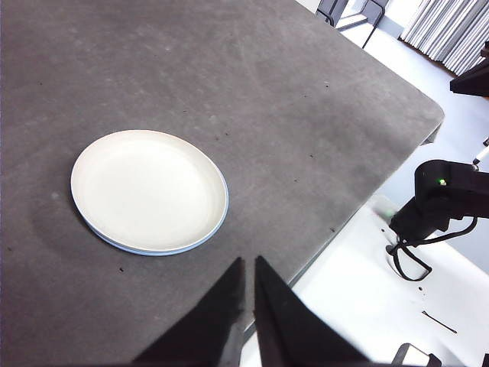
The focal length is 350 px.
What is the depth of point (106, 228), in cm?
43.7
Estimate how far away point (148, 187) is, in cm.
49.2
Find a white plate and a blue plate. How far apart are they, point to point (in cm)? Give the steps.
White plate: at (146, 189), depth: about 48.8 cm
Blue plate: at (198, 241), depth: about 45.7 cm
Gap across the image: about 10.3 cm
Depth gap = 48.8 - 45.7 = 3.1 cm
Distance = sqrt(gap across the image^2 + depth gap^2) = sqrt(10.3^2 + 3.1^2) = 10.8 cm
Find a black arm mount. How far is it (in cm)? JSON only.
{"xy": [438, 203], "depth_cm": 50.3}
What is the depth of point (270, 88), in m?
0.75
